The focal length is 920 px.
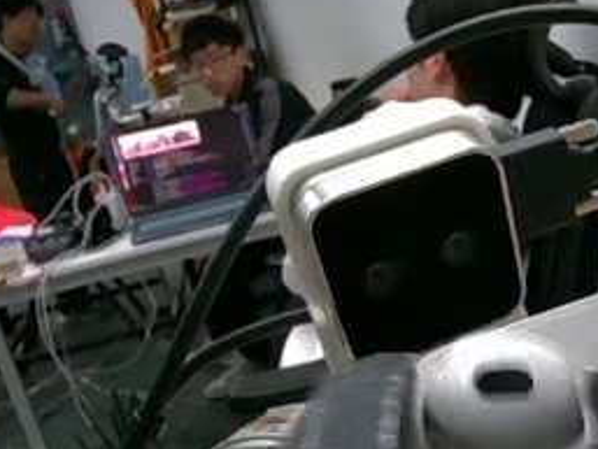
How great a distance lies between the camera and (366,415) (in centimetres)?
7.7

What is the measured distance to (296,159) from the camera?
0.653ft

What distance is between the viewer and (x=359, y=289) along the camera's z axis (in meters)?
0.179

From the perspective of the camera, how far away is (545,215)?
212 mm

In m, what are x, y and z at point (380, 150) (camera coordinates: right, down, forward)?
(0.016, -0.014, 0.181)

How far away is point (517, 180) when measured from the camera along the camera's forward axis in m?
0.210

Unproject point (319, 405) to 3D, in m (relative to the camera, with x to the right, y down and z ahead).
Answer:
(0.002, 0.016, 0.080)

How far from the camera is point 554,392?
0.367ft

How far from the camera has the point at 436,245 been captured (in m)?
0.180

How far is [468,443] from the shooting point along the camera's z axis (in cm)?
11.3

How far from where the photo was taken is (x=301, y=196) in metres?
0.193
